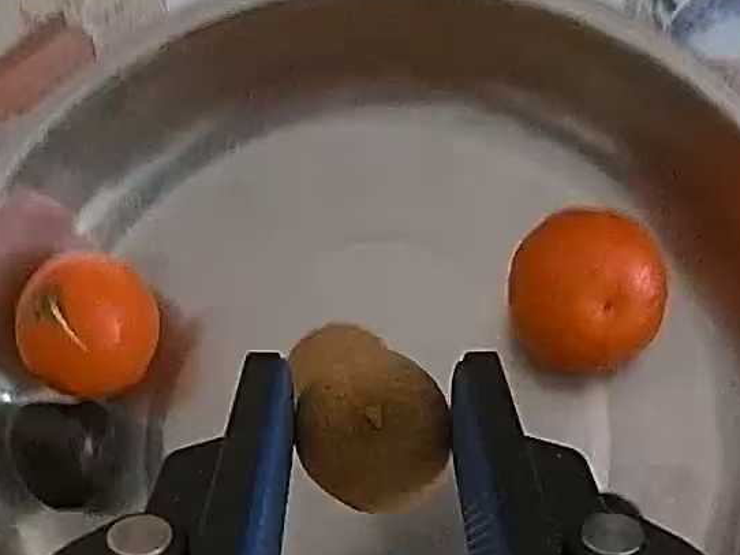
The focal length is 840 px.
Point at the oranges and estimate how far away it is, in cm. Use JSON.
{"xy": [88, 326], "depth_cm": 18.7}
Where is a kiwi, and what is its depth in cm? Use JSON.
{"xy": [370, 435], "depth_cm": 12.1}
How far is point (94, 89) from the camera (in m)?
0.211
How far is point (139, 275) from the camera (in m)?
0.220
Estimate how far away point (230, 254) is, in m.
0.220
